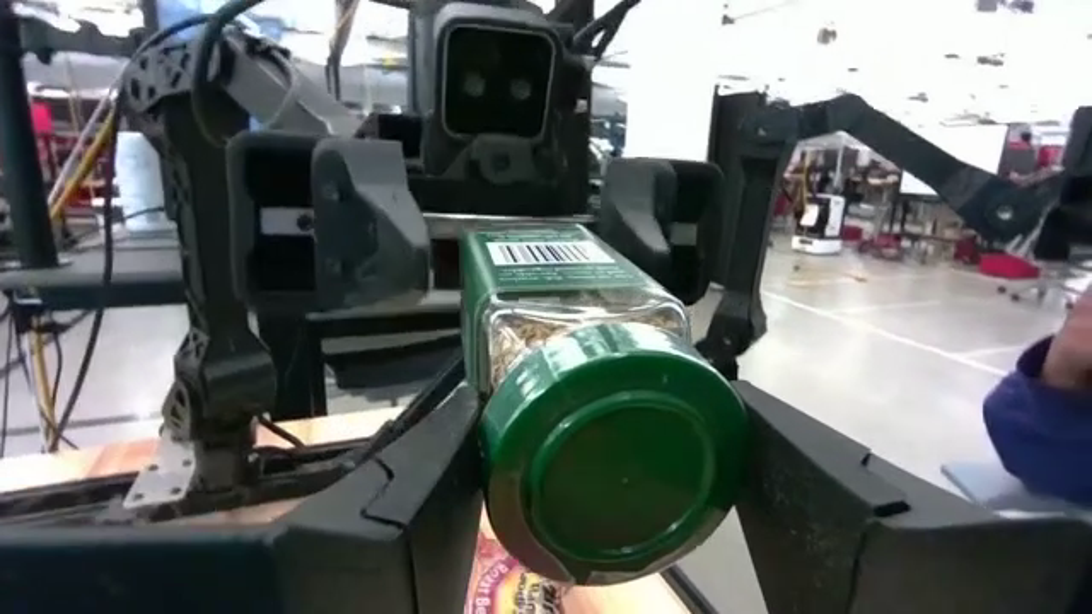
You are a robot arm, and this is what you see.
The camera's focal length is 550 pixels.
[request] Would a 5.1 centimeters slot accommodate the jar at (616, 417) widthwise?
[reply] yes
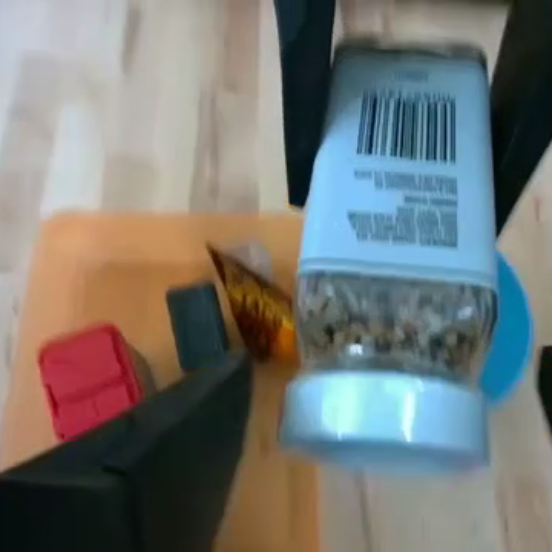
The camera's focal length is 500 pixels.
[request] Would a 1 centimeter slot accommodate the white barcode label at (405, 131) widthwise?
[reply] no
